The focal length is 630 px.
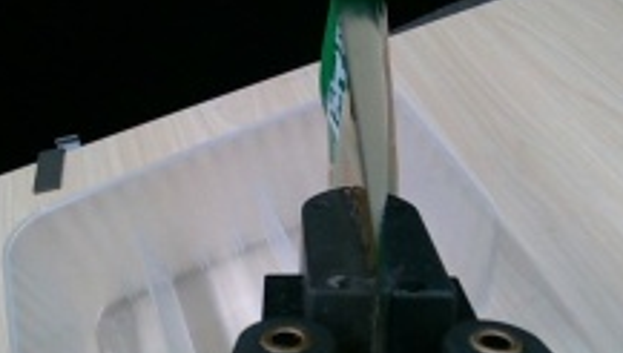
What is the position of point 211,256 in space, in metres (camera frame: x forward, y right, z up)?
(0.412, -0.067, -0.053)

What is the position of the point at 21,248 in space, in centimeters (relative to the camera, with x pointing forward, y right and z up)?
(33.1, -15.7, -3.9)

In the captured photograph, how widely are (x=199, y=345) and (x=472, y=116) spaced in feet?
0.849

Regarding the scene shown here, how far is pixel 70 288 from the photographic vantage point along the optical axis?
1.216ft

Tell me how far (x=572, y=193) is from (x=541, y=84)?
0.107 meters

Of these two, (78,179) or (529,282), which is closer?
(529,282)

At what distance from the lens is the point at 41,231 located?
1.116 feet

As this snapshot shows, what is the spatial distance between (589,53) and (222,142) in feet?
1.039

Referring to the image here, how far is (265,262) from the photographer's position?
16.05 inches

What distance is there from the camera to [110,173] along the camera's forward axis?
48.3 cm

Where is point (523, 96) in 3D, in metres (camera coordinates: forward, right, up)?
(0.481, 0.161, 0.061)

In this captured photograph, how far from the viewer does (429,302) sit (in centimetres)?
7.5

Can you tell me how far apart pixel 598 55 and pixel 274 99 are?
0.258 metres

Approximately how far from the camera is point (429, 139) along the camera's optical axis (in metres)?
0.354

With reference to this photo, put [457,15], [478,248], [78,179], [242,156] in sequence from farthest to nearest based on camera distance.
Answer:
[457,15] > [78,179] > [242,156] > [478,248]

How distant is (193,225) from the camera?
390mm

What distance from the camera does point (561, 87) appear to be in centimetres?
48.2

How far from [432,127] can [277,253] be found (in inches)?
5.26

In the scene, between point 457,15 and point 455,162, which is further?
point 457,15

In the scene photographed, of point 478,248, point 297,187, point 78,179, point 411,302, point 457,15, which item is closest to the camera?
point 411,302

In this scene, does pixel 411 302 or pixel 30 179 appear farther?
pixel 30 179

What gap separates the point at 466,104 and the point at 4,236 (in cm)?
36.1

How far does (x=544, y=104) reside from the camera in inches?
18.60
